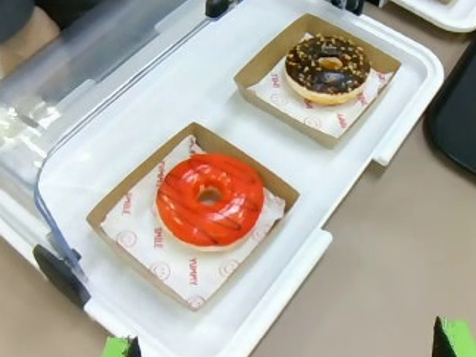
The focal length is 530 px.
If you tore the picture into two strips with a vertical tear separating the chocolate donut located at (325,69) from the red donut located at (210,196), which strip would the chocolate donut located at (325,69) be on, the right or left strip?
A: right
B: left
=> A
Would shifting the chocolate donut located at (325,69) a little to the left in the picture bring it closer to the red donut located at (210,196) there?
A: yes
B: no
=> A
